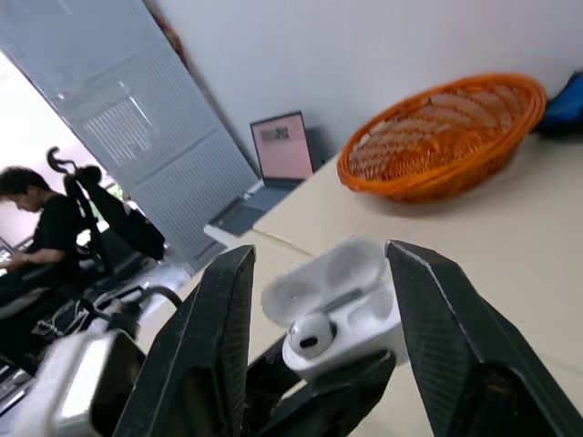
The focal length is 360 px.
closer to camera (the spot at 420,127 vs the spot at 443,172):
The spot at 443,172
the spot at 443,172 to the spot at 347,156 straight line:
20 cm
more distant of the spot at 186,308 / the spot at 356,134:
The spot at 356,134
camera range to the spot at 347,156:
56 cm
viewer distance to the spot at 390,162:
57 cm
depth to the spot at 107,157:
123 cm
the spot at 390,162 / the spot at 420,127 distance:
8 cm
